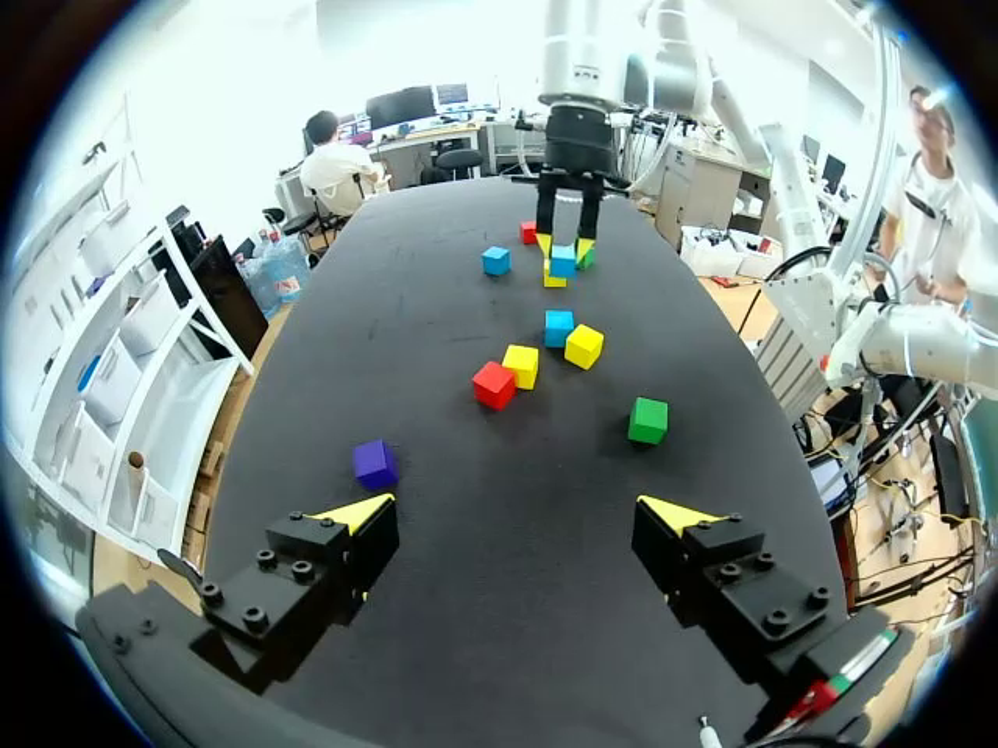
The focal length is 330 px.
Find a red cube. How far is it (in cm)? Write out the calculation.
Location: (493, 382)
Edge pixels: (484, 402), (503, 368)
Size in pixels = √((503 - 484)² + (402 - 368)²) = 39 px
Actual size ≈ 3.7 cm
Depth = focal length · actual size / size in pixels = 330 · 3.7 / 39 = 31.3 cm
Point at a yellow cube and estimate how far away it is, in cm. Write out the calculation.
Location: (583, 346)
Edge pixels: (574, 364), (592, 329)
Size in pixels = √((592 - 574)² + (364 - 329)²) = 39 px
Actual size ≈ 4.2 cm
Depth = focal length · actual size / size in pixels = 330 · 4.2 / 39 = 35.5 cm
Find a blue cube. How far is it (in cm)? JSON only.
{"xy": [559, 323], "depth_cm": 35.3}
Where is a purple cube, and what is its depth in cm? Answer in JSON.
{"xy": [376, 471], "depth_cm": 25.1}
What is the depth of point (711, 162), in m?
1.408
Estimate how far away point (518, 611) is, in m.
0.202
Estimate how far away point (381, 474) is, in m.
0.255
